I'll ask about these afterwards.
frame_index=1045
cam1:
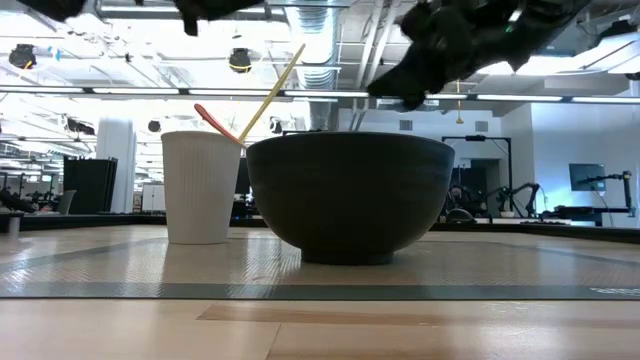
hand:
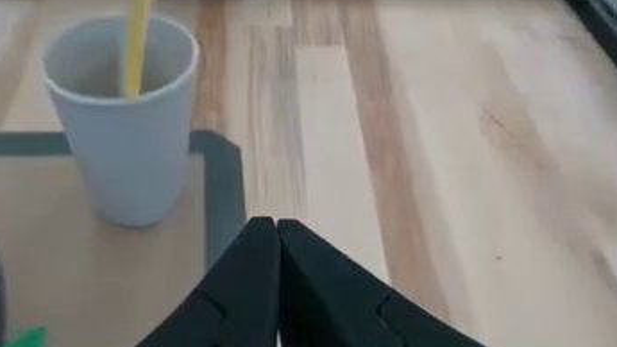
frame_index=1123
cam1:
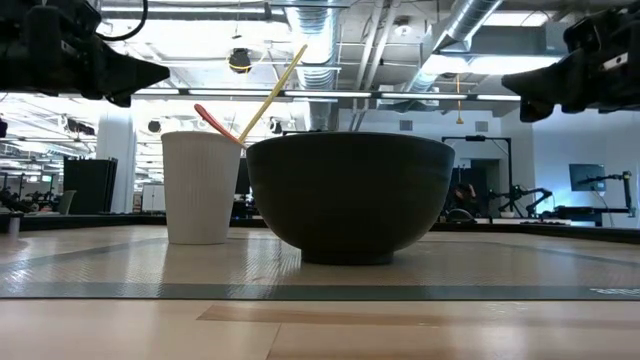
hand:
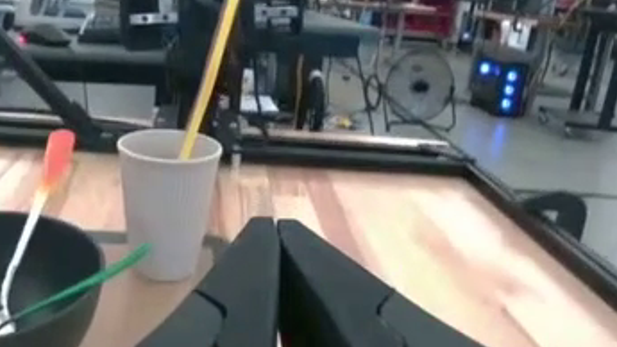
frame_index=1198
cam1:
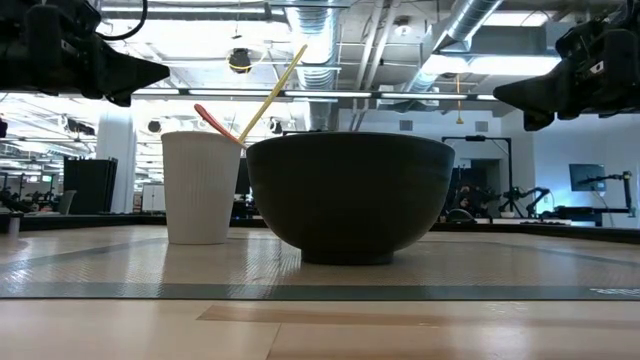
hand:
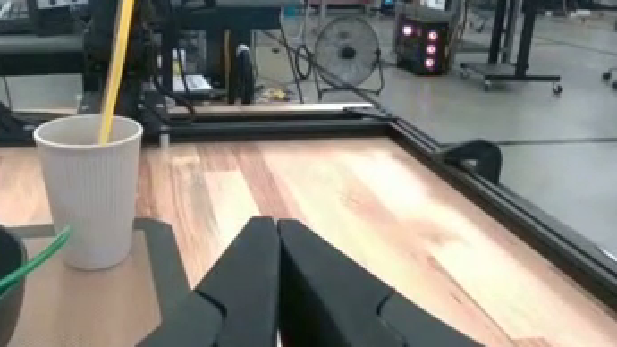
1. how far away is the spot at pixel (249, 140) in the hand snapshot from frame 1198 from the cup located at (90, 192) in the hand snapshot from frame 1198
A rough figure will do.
~36 centimeters
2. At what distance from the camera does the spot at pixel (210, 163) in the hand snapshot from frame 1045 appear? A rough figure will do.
It's 38 centimeters away.
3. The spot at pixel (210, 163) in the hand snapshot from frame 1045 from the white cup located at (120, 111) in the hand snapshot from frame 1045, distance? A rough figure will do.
Roughly 13 centimeters.
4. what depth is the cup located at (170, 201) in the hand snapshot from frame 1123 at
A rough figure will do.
That's 43 centimeters.
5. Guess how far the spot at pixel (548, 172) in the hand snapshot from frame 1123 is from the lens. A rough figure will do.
The spot at pixel (548, 172) in the hand snapshot from frame 1123 sits about 367 centimeters away.
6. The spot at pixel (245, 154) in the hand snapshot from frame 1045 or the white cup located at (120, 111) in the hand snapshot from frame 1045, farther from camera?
The farther one is the spot at pixel (245, 154) in the hand snapshot from frame 1045.
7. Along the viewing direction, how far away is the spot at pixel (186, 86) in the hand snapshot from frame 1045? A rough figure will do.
Looks like 28 centimeters.
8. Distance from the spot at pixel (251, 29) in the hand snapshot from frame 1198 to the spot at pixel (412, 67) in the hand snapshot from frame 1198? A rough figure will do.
Roughly 404 centimeters in a straight line.
